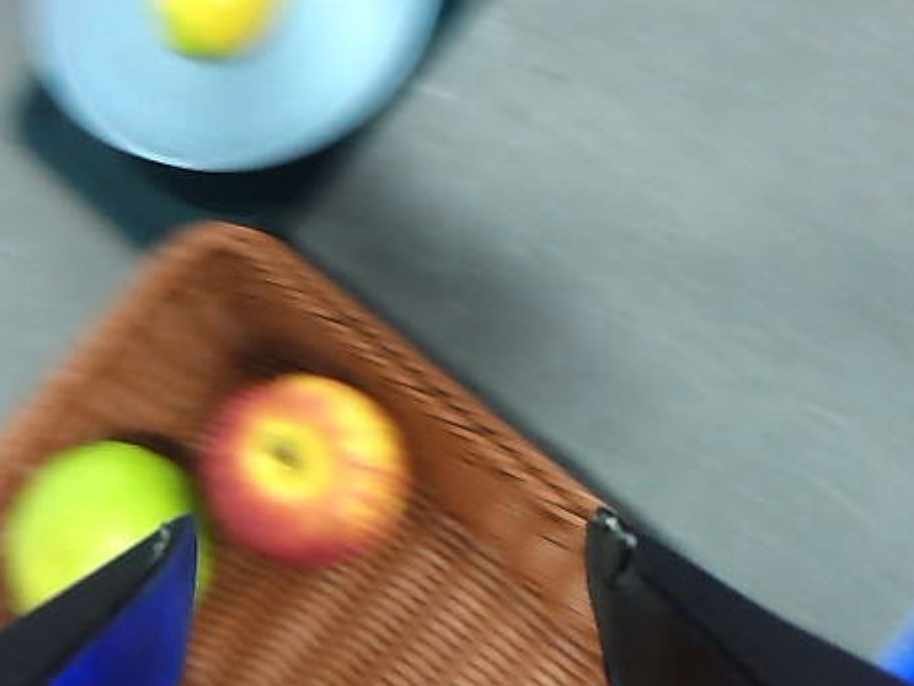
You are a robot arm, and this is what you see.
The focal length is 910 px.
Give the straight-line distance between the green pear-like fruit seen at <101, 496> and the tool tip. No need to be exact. ~24 cm
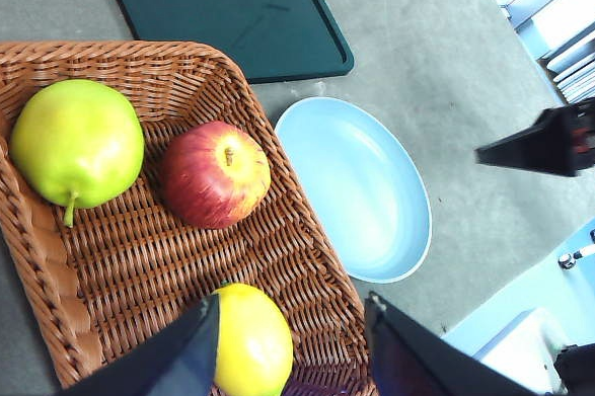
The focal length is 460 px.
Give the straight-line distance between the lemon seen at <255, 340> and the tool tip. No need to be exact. ~3 cm
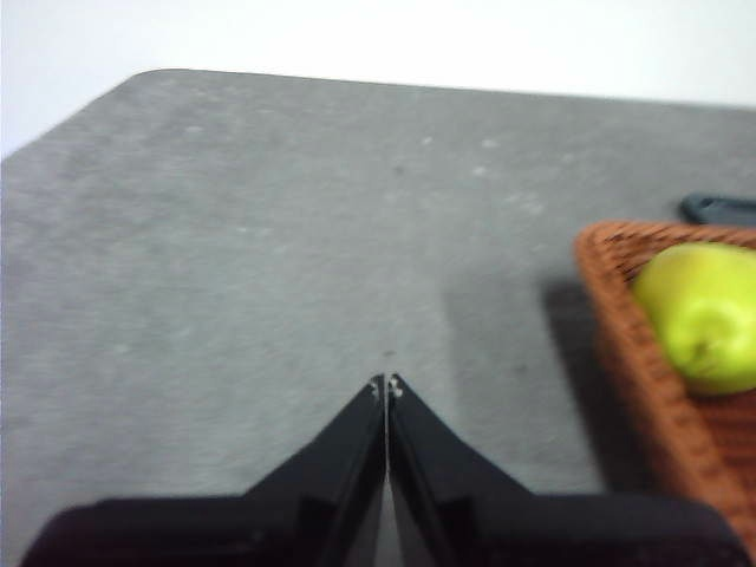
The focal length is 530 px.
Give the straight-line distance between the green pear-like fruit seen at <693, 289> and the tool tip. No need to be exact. ~17 cm
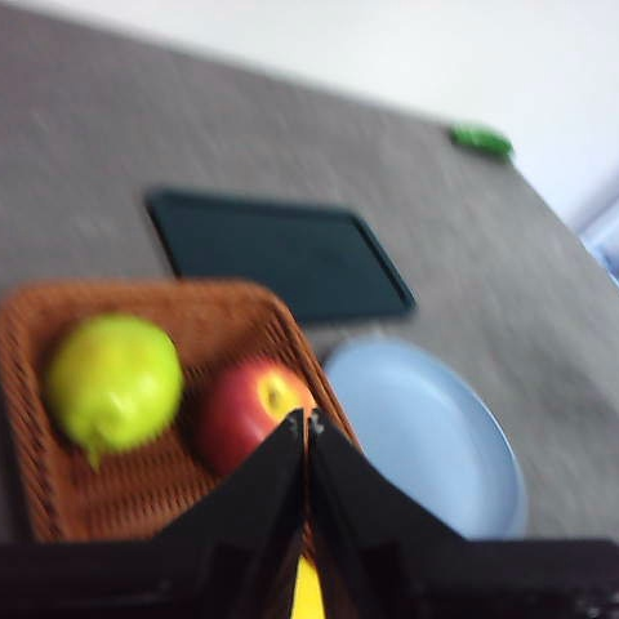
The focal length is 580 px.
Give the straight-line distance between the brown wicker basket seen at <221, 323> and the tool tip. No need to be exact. ~29 cm
